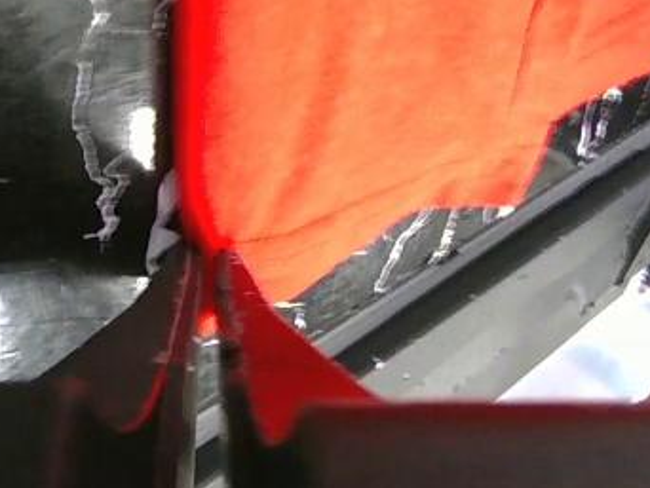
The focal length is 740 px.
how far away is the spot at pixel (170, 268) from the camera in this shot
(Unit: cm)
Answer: 12.6 centimetres
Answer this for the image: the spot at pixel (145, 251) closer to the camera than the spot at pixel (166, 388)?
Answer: No
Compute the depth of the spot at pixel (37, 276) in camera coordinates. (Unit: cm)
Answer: 12.2 centimetres
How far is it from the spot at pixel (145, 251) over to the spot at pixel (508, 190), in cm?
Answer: 13.9 centimetres
